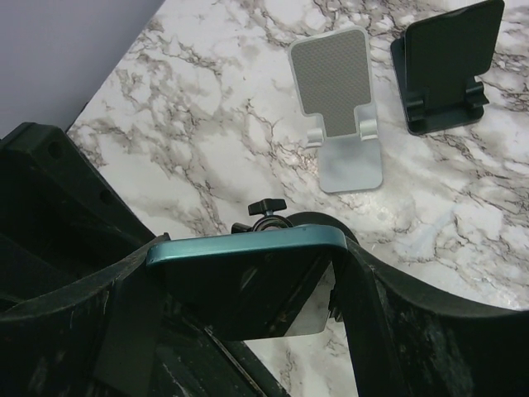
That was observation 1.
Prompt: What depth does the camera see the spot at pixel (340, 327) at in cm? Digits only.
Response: 33

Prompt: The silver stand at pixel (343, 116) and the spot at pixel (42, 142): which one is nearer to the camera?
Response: spot at pixel (42, 142)

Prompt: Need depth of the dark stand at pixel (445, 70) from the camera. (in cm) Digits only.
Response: 28

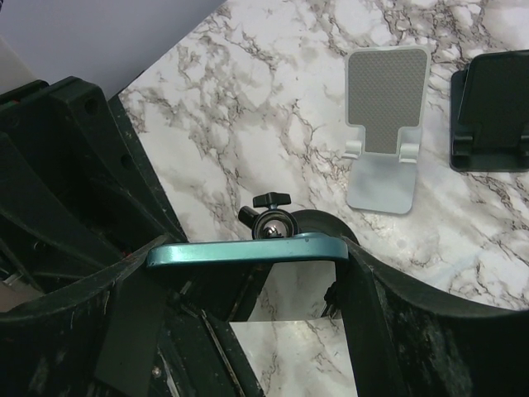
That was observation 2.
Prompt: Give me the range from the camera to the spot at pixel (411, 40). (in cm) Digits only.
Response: 39

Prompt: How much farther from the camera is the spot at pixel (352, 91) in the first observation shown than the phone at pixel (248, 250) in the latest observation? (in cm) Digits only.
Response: 17

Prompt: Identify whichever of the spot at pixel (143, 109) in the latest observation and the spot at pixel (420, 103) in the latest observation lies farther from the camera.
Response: spot at pixel (143, 109) in the latest observation

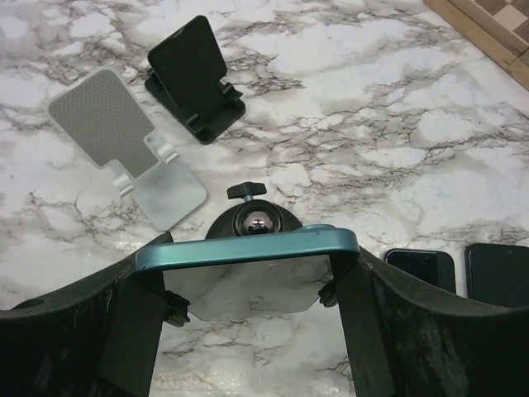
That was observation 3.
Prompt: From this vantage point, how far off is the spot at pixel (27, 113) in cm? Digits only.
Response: 39

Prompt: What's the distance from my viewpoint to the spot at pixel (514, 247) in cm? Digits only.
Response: 34

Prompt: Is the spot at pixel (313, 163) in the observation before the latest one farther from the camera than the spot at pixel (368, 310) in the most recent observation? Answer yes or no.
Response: yes

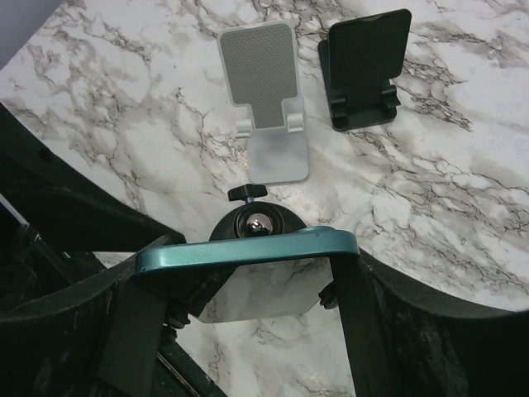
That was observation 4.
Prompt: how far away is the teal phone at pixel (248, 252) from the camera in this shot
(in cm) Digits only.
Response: 10

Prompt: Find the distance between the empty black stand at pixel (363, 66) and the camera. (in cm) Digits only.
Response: 30

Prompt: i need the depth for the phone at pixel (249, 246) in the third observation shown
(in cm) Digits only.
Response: 10

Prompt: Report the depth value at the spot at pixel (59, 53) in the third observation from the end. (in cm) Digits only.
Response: 50

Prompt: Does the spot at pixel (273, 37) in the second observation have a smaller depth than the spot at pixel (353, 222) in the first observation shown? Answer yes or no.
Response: no

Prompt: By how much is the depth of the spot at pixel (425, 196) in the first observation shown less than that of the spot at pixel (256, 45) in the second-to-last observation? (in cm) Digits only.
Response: 9

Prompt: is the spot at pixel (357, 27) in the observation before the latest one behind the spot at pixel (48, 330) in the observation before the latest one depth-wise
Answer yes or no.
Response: yes

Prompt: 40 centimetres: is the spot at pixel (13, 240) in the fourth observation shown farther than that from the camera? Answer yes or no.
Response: no

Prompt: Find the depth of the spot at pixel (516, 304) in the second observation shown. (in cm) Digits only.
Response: 28

